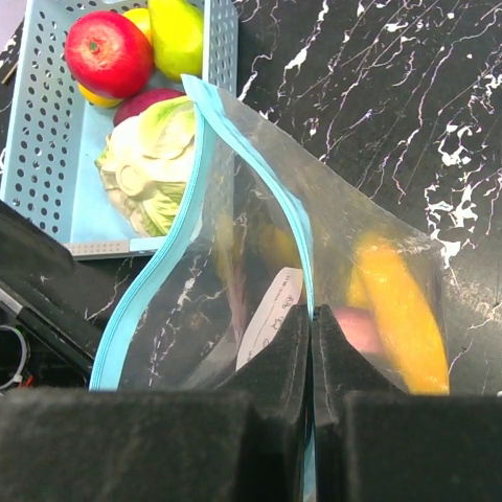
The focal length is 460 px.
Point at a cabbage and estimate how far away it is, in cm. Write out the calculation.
Location: (144, 161)
Edge pixels: (126, 217), (165, 100)
Size in pixels = √((165 − 126)² + (217 − 100)²) = 123 px
Real size ≈ 11.1 cm
Distance = focal length × real size ÷ size in pixels = 460 × 11.1 ÷ 123 = 41.5 cm
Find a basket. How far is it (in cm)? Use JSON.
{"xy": [52, 190], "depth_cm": 46.8}
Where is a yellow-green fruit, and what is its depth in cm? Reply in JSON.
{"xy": [173, 37], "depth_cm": 42.4}
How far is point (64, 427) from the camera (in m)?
0.033
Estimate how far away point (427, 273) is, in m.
0.383
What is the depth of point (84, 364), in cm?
45.9
